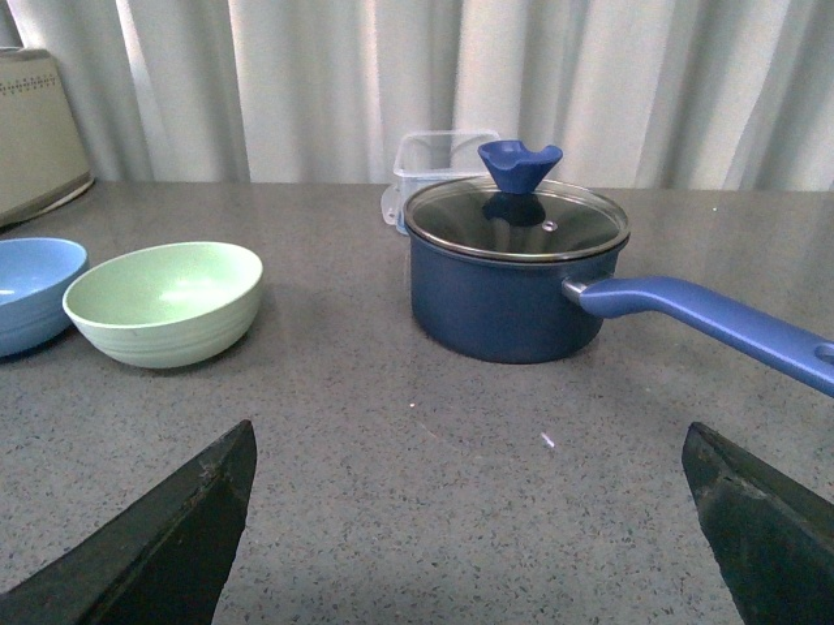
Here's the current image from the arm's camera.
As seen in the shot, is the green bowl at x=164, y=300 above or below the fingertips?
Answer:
above
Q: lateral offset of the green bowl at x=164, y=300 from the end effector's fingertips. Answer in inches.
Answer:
left: 8.8
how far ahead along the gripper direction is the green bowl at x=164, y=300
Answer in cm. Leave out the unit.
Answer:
30.9
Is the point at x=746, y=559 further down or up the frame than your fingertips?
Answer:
down
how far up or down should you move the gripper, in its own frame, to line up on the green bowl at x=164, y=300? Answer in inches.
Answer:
down: 5.3
